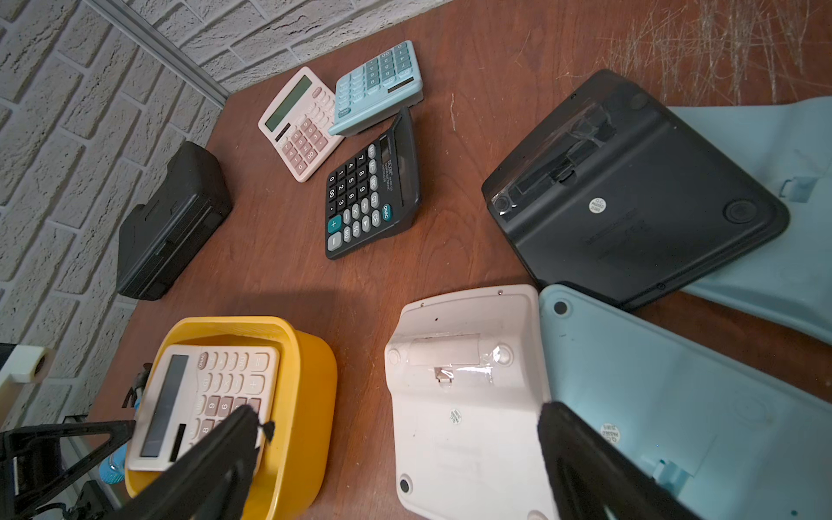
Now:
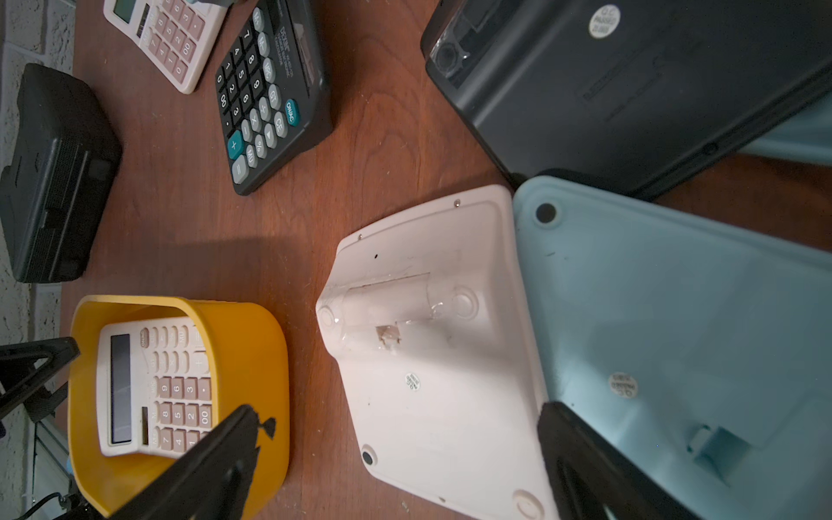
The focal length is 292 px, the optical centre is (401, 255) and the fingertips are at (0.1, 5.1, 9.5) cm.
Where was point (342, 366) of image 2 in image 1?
[396, 401]
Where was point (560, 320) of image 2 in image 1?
[568, 381]
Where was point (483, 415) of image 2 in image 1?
[508, 447]
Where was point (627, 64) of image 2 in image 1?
[611, 230]
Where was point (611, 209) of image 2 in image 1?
[603, 312]
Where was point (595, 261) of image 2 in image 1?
[592, 343]
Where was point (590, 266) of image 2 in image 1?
[589, 346]
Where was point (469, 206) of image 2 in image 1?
[508, 295]
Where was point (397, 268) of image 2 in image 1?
[453, 328]
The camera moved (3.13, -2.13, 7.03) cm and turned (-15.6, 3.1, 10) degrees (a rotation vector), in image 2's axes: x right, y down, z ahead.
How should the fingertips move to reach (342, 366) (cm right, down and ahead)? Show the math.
In image 1: (396, 401)
Lens distortion: small
With the camera's turn undone = (396, 401) rotated by (15.6, -3.1, -10) degrees = (398, 312)
Parallax in x = 398 − 342 = 56 px
Pixels from centre = 398 − 401 = -3 px
Depth = (focal length × move right − pixels from centre × move ahead) ÷ parallax = (292 × 3.13 − (-3) × 7.03) ÷ 56 = (913.96 − (-21.09)) ÷ 56 = 935.05 ÷ 56 = 16.7 cm
Right of the camera ≈ -3.4 cm
Down from the camera ≈ 5.9 cm
Offset = (right, down, depth) − fingertips = (-3.4, 5.9, 16.7) − (0.1, 5.1, 9.5) = (-3.5, 0.8, 7.2) cm
Would closing now pinch that exact spot? no
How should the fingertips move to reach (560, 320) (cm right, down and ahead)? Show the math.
In image 1: (568, 381)
Lens distortion: small, but non-square pixels can throw off triangulation
Depth by eye ≈ 11.9 cm
Right of the camera ≈ 6.5 cm
Down from the camera ≈ 2.5 cm
Offset = (right, down, depth) − fingertips = (6.5, 2.5, 11.9) − (0.1, 5.1, 9.5) = (6.4, -2.6, 2.4) cm
Would closing now pinch that exact spot? no
